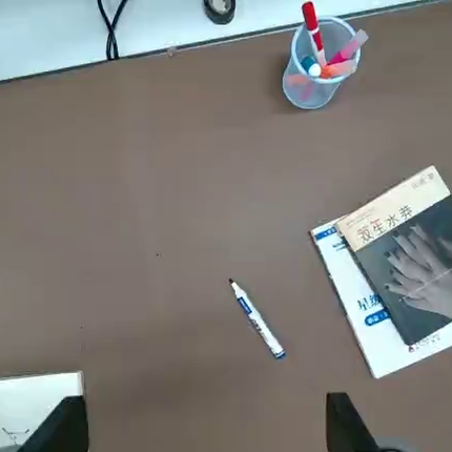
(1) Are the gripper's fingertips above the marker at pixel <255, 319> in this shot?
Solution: no
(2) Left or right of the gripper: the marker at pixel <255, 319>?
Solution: right
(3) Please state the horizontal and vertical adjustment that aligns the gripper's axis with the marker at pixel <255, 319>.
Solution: 41 mm to the right and 91 mm down
